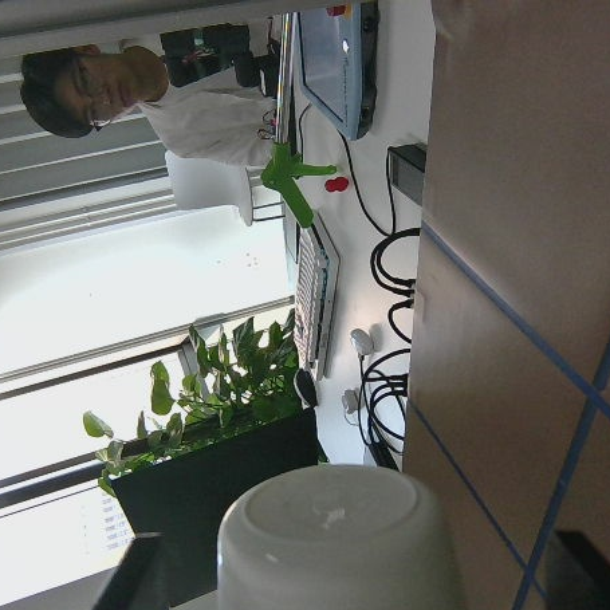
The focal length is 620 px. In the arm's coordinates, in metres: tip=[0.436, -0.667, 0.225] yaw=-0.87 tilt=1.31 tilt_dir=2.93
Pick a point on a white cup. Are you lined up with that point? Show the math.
White cup: pixel (335, 553)
Going straight down, the gripper lands at: (352, 546)
Offset right in the picture ≈ 0.011 m, after correcting for the viewing angle (in raw pixels, the point is left of the landing spot)
Offset up in the picture ≈ 0.022 m
Picture right, in the arm's axes = (cos(yaw), sin(yaw)) = (cos(-0.87), sin(-0.87)) = (0.645, -0.764)
Picture up, in the arm's axes = (-sin(yaw), cos(yaw)) = (0.764, 0.645)
Move = offset right * picture right + offset up * picture up = 0.011 * (0.645, -0.764) + 0.022 * (0.764, 0.645) = (0.024, 0.006) m
Target = tip + move = (0.436, -0.667) + (0.024, 0.006) = (0.460, -0.661) m
Distance to move = sqrt(0.024^2 + 0.006^2) = 0.025 m
Lined up (within 0.02 m)? 0.025 >= 0.02, so no
